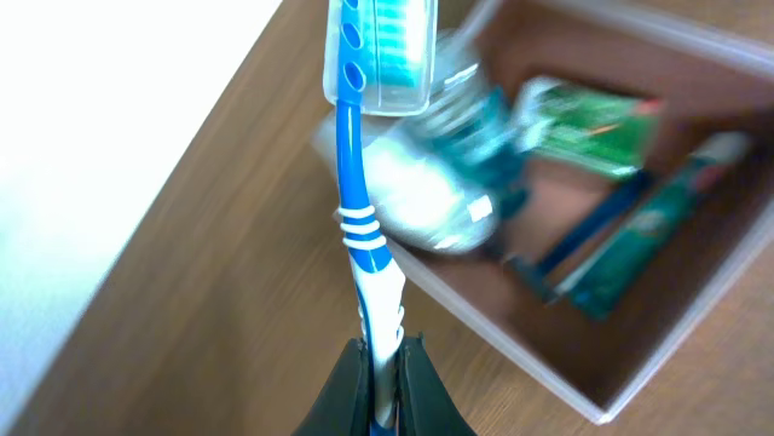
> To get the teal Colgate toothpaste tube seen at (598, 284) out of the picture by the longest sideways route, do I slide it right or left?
Left.
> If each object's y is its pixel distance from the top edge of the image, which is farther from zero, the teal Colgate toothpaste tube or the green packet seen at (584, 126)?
The teal Colgate toothpaste tube.
